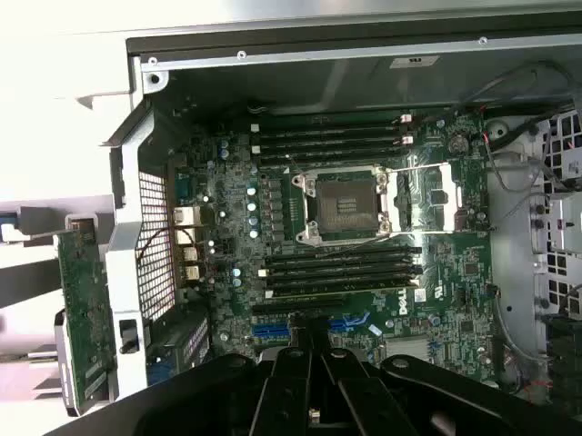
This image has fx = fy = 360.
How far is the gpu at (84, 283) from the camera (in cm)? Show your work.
Physical size: about 16.6 cm
Edges: (77, 220), (97, 399)
Size in the image = sqrt((97 - 77)^2 + (399 - 220)^2) = 180 px
Depth = focal length * physical size / size in the image = 360 * 16.6 / 180 = 33.2 cm
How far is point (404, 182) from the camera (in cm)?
34.9
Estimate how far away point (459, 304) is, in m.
0.356
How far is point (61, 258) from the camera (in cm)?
28.1
